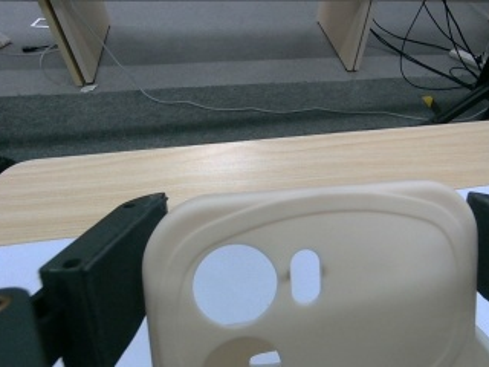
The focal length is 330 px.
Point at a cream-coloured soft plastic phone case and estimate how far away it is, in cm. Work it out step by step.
Position in the image: (387, 233)
Edges: (144, 274), (476, 274)
Size in pixels = 476 - 144 = 332 px
Real size ≈ 7.2 cm
Distance from the camera = focal length * real size / size in pixels = 330 * 7.2 / 332 = 7.2 cm
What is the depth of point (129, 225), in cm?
7.5
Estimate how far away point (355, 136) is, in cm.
33.3
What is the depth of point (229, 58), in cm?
162.8
